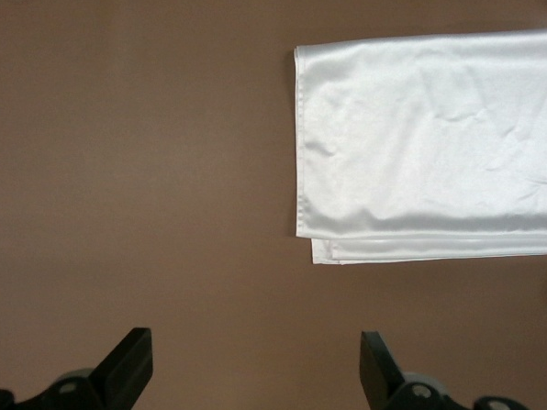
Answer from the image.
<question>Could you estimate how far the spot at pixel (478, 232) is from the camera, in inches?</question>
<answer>22.4 inches</answer>
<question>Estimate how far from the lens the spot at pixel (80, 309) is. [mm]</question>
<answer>627 millimeters</answer>
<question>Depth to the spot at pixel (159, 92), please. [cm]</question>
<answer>60.2 centimeters</answer>
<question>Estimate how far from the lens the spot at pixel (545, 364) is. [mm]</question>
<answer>580 millimeters</answer>
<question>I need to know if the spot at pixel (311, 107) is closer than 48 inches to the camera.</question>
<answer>Yes</answer>
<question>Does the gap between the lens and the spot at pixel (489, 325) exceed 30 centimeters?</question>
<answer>Yes</answer>
